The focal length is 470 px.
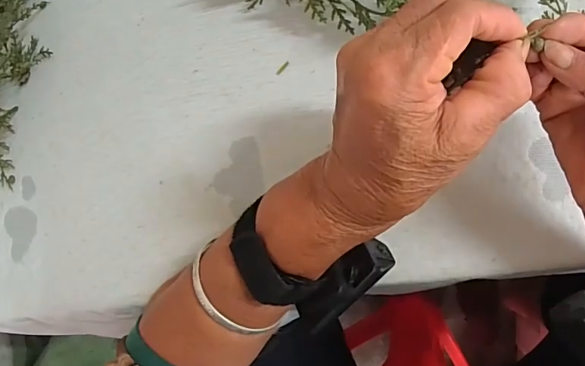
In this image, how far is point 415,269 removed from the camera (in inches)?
11.80

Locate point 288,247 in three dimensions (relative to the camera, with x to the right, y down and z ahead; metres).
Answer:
(-0.002, 0.031, 0.228)

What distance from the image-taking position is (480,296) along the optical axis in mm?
934

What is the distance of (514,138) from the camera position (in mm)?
292

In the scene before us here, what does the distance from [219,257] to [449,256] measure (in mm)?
152

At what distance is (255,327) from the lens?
265 millimetres

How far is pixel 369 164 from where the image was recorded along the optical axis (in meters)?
0.19

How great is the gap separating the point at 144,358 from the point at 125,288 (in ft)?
0.25

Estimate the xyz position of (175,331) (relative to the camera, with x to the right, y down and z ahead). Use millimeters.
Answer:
(-77, 86, 275)

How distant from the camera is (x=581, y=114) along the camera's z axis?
0.715ft

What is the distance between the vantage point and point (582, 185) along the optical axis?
0.21 m

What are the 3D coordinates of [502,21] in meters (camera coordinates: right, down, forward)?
(0.079, -0.070, 0.170)

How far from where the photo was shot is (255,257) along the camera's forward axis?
238 mm

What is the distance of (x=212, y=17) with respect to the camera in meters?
0.35
